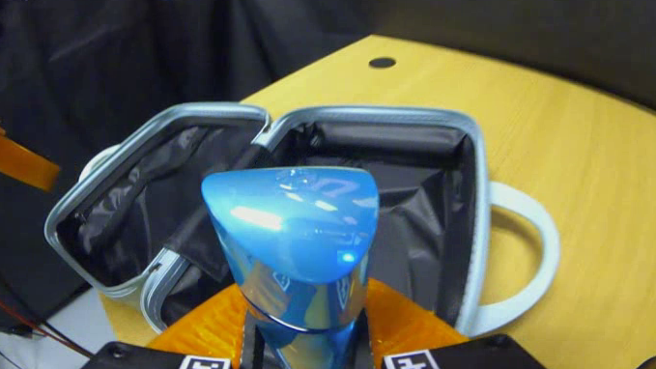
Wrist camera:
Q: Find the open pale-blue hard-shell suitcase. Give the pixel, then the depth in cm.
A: (475, 171), 24.8 cm
